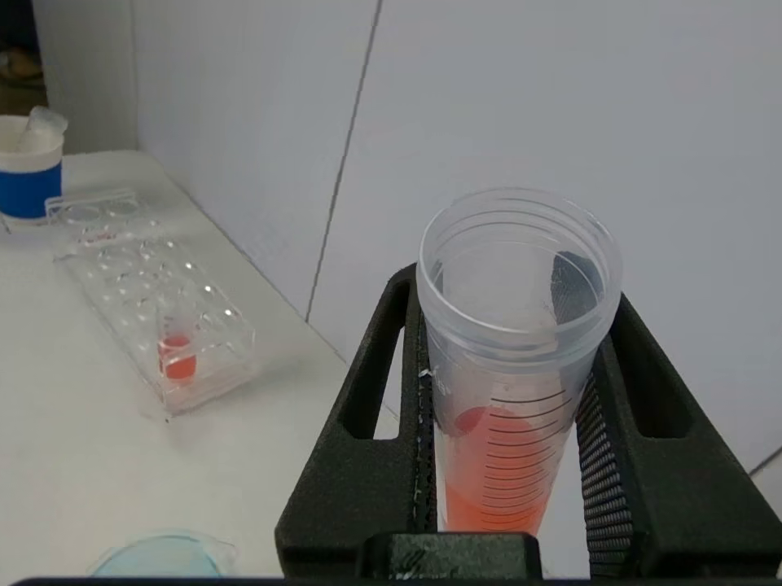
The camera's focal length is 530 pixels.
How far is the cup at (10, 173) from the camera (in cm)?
56.7
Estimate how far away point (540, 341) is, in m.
0.089
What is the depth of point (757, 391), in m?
0.307
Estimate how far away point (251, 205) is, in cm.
61.2
